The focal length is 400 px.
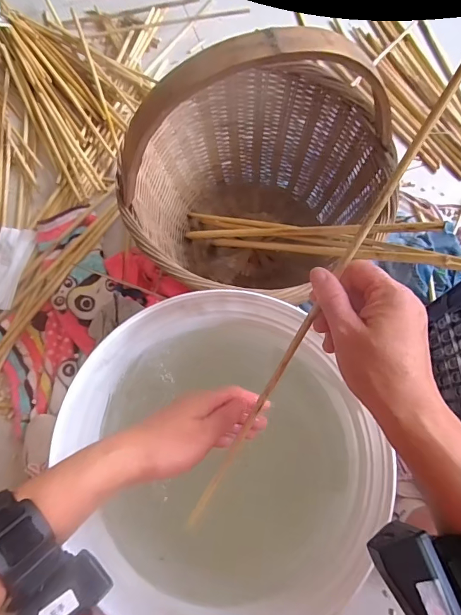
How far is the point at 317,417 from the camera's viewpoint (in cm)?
59.8

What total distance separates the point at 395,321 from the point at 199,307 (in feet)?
0.711

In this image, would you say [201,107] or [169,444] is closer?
[169,444]

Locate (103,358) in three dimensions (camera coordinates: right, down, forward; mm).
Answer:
(-125, 50, 400)

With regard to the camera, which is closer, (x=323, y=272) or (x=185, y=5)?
(x=323, y=272)

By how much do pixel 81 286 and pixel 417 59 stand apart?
0.955 metres

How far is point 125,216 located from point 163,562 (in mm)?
428

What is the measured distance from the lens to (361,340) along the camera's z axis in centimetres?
26.1

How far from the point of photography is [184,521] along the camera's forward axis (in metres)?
0.417

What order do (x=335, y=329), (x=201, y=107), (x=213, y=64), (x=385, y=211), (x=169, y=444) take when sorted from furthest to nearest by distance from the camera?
(x=201, y=107) > (x=385, y=211) > (x=213, y=64) > (x=169, y=444) > (x=335, y=329)

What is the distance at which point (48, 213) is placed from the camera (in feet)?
2.811

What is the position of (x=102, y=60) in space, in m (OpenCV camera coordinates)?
(-0.317, -0.611, 1.004)

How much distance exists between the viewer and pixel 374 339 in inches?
10.11

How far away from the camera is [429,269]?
0.745 m

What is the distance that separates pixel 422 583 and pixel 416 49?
1.154m

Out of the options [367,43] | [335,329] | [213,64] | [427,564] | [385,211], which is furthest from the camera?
[367,43]

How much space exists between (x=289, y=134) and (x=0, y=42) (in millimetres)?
793

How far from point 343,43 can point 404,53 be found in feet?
2.361

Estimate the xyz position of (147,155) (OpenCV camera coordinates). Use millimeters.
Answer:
(-138, -253, 673)

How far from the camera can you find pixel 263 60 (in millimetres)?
405

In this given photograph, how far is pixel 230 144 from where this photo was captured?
0.804 metres

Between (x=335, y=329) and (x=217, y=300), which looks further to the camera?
(x=217, y=300)

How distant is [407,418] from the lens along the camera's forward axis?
240 millimetres
